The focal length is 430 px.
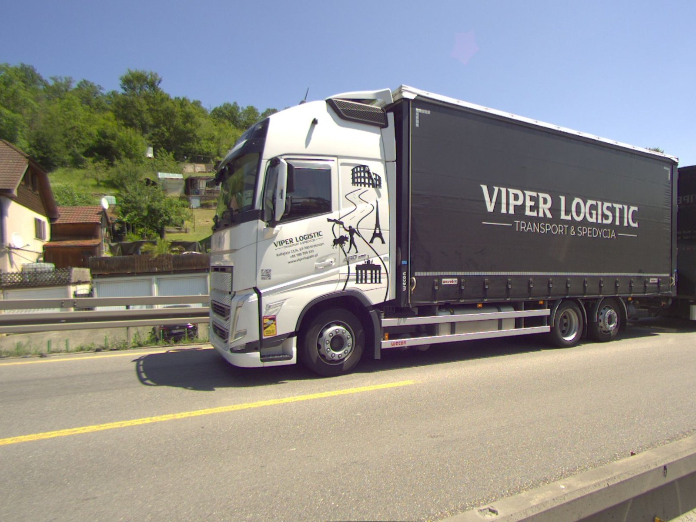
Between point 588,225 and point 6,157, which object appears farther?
point 6,157

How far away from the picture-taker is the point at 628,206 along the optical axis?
29.1 feet

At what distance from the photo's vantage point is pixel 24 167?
28.2 metres

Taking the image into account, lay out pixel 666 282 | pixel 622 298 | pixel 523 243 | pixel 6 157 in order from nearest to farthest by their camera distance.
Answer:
1. pixel 523 243
2. pixel 622 298
3. pixel 666 282
4. pixel 6 157

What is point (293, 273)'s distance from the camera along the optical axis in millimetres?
6144

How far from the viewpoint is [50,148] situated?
197ft

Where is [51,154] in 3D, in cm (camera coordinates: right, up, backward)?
(-3941, 1361, -5978)

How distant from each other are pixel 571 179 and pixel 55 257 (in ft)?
111

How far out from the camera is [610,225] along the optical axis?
8.64 m

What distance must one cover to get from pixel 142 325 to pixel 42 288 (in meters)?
18.9

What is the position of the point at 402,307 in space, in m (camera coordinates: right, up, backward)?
(0.86, -0.71, -6.72)

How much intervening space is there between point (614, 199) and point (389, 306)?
5923 millimetres

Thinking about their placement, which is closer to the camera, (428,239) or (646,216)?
(428,239)

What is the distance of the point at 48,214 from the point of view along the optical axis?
32.4 metres

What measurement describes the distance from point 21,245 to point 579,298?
3042 cm

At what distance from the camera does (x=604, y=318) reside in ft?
28.3

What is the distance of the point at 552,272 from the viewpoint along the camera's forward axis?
7.81 metres

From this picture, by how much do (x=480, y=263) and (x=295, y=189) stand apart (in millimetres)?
3574

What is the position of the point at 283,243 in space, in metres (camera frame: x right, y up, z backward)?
(-0.95, 0.26, -6.49)

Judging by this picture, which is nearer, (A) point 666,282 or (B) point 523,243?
(B) point 523,243

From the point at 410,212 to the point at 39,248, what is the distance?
106 ft

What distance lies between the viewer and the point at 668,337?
876 centimetres

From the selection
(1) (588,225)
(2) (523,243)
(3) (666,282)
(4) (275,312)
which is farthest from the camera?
(3) (666,282)
